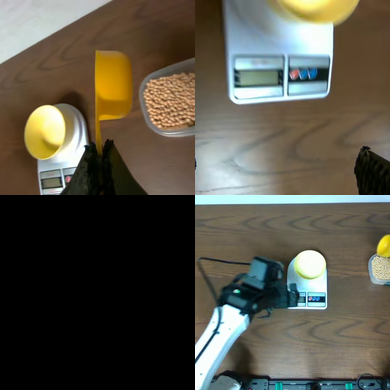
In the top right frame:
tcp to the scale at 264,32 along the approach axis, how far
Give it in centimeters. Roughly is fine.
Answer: 17 cm
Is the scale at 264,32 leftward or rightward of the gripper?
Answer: left
